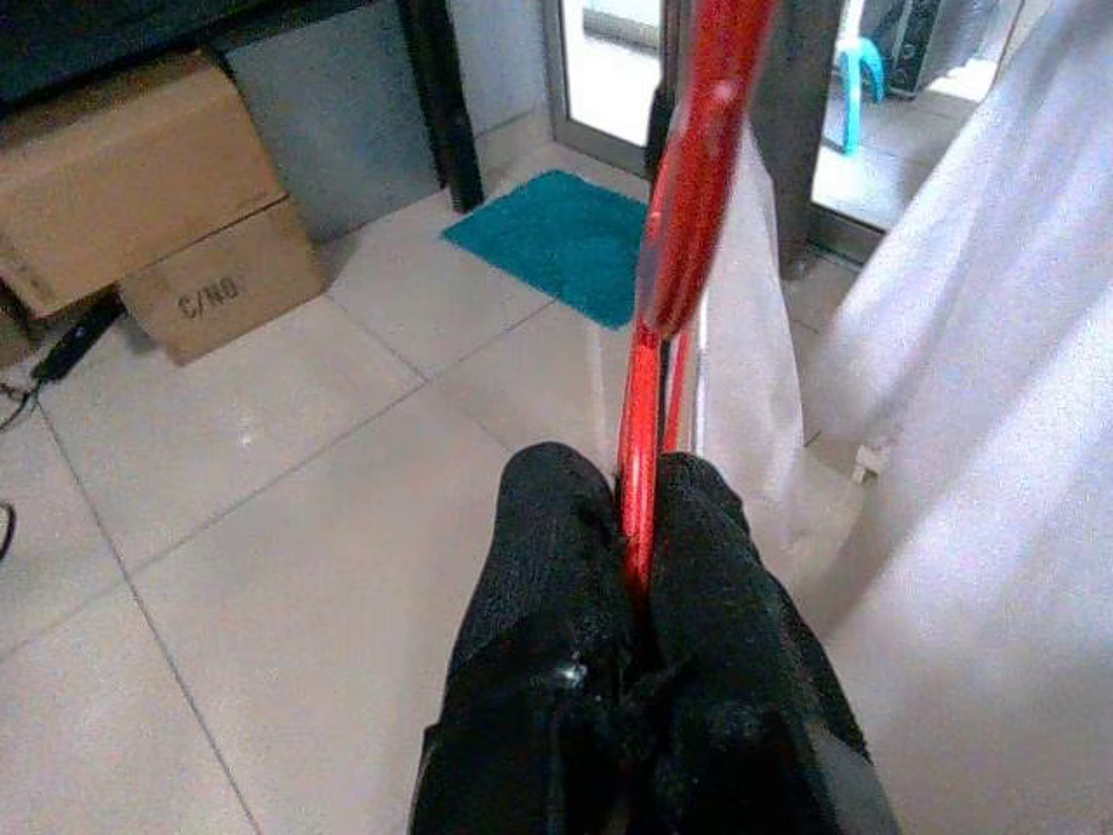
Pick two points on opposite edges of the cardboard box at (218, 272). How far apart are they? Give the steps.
Physical size ≈ 18.7 cm
Endpoints: (202, 240), (248, 332)
Size in the image = √((248 - 202)² + (332 - 240)²) = 103 px
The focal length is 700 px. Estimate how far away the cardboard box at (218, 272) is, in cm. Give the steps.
Distance from the camera = focal length · physical size / size in the image = 700 · 18.7 / 103 = 127.1 cm
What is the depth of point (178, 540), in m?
1.021
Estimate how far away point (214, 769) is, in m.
0.821
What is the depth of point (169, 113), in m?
1.054
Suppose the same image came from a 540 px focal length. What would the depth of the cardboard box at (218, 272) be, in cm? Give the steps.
Distance from the camera = focal length · physical size / size in the image = 540 · 18.7 / 103 = 98.0 cm
